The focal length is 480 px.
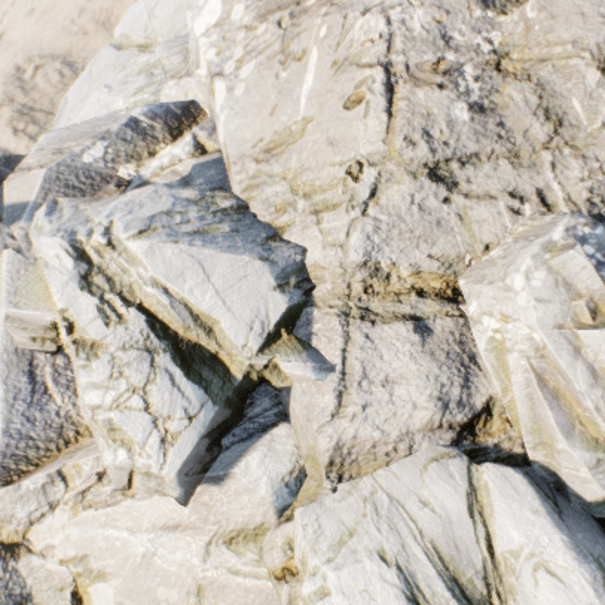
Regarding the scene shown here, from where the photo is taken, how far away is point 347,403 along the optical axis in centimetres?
777

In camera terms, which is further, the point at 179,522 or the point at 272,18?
the point at 272,18

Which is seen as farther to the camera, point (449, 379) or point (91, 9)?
point (91, 9)

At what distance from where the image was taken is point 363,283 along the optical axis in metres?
8.38

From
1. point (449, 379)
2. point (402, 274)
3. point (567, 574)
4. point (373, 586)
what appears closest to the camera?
point (567, 574)

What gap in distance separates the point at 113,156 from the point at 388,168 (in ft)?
22.2

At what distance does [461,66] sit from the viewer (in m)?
8.79

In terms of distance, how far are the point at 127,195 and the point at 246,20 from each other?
509 cm

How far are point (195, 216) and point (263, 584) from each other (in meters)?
6.67

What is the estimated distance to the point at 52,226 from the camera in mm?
9583

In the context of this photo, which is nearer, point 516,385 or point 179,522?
point 516,385

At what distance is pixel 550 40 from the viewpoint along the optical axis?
838 cm

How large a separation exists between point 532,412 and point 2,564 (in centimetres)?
955

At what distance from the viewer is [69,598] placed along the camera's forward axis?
27.9ft

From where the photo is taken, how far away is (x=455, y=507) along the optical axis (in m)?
6.99

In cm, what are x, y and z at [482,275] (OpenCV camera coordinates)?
(292, -43, 751)

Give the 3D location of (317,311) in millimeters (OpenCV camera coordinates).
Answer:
(288, 162, 8403)

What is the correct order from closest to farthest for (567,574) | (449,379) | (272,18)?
(567,574) → (449,379) → (272,18)

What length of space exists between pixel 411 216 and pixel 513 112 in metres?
2.70

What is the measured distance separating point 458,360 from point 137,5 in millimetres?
20138

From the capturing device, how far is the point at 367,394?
25.5 feet

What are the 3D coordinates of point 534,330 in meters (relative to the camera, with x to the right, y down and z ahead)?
(3.23, 0.39, 6.42)

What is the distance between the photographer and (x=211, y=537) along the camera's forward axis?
8.20 m
